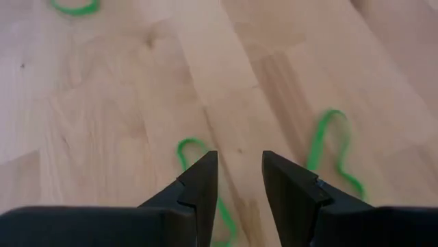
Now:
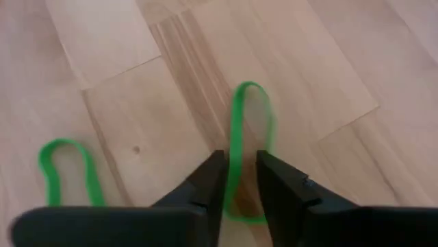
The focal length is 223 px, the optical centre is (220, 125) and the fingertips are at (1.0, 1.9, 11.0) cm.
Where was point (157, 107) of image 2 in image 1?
[255, 122]
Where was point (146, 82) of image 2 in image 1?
[248, 103]
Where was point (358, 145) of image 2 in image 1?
[424, 164]
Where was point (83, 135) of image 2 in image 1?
[203, 137]
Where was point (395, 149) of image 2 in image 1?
out of view
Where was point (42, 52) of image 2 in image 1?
[176, 79]
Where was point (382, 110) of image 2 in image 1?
out of view
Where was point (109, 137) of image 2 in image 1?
[221, 141]
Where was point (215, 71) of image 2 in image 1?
[302, 99]
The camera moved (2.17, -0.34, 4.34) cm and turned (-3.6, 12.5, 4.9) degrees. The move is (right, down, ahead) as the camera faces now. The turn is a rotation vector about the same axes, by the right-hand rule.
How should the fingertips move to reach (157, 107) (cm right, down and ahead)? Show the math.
Match in image 1: (255, 122)
Lens distortion: small
With the camera's turn undone = (255, 122) rotated by (3.6, -12.5, -4.9) degrees = (205, 107)
Parallax in x = 205 − 157 = 48 px
Pixels from centre = 205 − 220 = -15 px
Depth = (focal length × move right − pixels from centre × move ahead) / parallax = (223 × 2.17 − (-15) × 4.34) / 48 = (483.91 − (-65.1)) / 48 = 549.01 / 48 = 11.4 cm
Right of the camera = (x − centre x) × depth / focal length = (157 − 220) × 11.4 / 223 = -3.2 cm
Down from the camera = (y − centre y) × depth / focal length = (107 − 125) × 11.4 / 223 = -0.9 cm
Offset = (right, down, depth) − fingertips = (-3.2, -0.9, 11.4) − (1.0, 1.9, 11.0) = (-4.2, -2.8, 0.4) cm
Between the fingers? no
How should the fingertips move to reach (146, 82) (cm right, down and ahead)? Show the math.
Match in image 1: (248, 103)
Lens distortion: small
With the camera's turn undone = (248, 103) rotated by (3.6, -12.5, -4.9) degrees = (197, 89)
Parallax in x = 197 − 146 = 51 px
Pixels from centre = 197 − 220 = -23 px
Depth = (focal length × move right − pixels from centre × move ahead) / parallax = (223 × 2.17 − (-23) × 4.34) / 51 = (483.91 − (-99.82)) / 51 = 583.73 / 51 = 11.4 cm
Right of the camera = (x − centre x) × depth / focal length = (146 − 220) × 11.4 / 223 = -3.8 cm
Down from the camera = (y − centre y) × depth / focal length = (82 − 125) × 11.4 / 223 = -2.2 cm
Offset = (right, down, depth) − fingertips = (-3.8, -2.2, 11.4) − (1.0, 1.9, 11.0) = (-4.8, -4.1, 0.4) cm
Between the fingers? no
